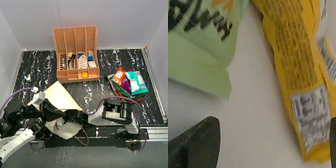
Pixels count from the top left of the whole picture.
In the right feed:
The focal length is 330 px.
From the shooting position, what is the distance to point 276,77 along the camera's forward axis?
0.653 feet

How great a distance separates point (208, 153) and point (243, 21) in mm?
81

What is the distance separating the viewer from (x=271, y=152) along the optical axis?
0.19 m

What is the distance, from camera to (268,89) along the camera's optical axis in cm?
19.4

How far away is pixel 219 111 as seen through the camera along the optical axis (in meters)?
0.17

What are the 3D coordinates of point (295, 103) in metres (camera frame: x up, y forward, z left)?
(-0.011, 0.188, -0.025)

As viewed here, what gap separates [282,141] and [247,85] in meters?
0.04

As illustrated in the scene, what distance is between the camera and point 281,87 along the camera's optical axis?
0.20 m

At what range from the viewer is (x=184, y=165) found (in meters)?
0.10

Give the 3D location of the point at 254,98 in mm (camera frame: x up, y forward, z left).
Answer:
(-8, 186, -2)

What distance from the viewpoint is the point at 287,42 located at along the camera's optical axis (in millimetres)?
181

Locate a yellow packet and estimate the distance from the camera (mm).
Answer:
(300, 60), 181 mm

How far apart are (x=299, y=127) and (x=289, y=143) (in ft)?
0.06

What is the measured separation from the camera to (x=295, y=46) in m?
0.18
